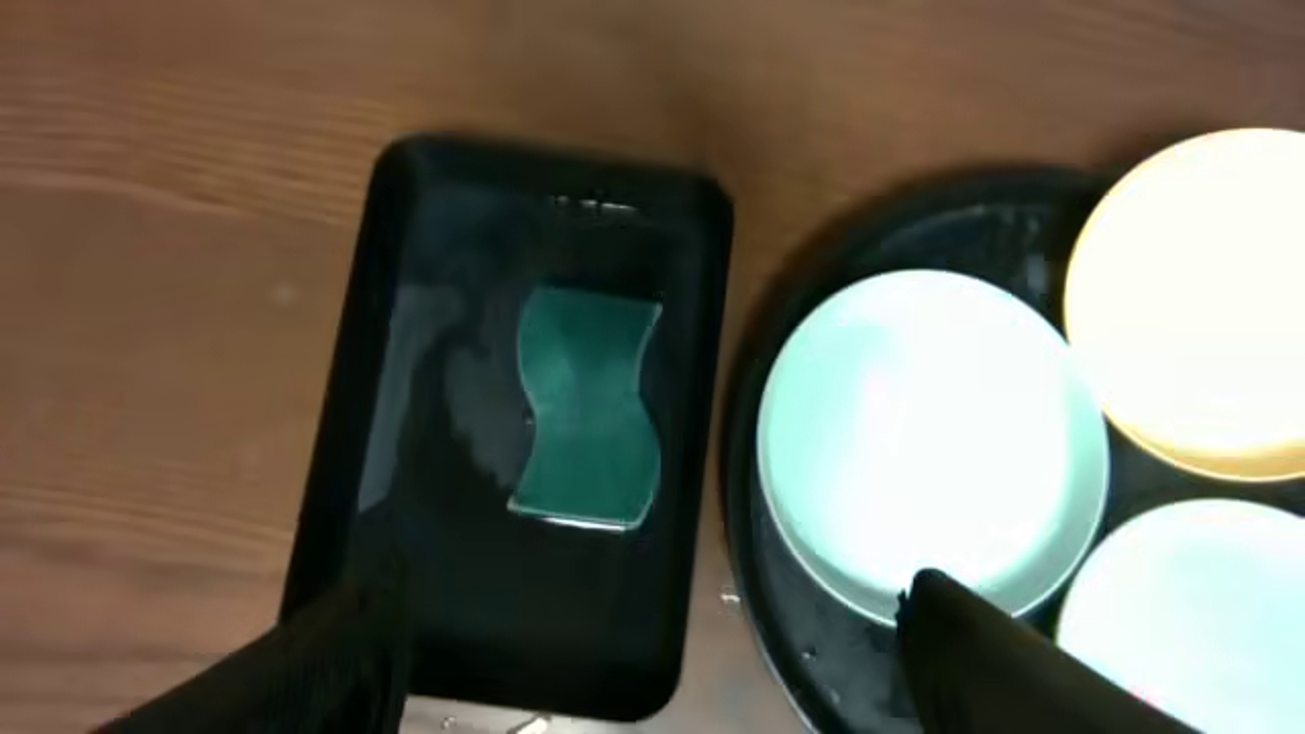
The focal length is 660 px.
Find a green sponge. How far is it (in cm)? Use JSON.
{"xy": [588, 404], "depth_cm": 33.5}
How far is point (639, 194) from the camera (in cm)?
37.5
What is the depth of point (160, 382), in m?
0.356
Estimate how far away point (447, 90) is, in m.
0.391
